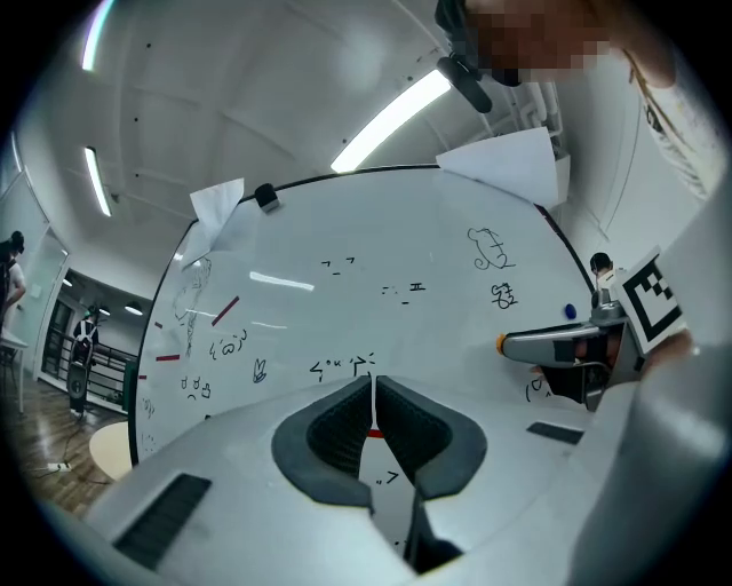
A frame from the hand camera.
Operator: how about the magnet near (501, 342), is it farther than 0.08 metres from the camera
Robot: yes
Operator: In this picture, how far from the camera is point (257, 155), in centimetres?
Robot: Roughly 178.0 centimetres from the viewpoint.
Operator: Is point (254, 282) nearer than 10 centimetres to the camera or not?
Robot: no
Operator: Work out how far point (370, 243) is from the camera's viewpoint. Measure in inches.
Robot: Estimated at 12.4 inches.
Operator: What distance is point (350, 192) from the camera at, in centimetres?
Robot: It's about 39.8 centimetres away.
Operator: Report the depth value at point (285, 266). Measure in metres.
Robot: It's 0.313 metres away.
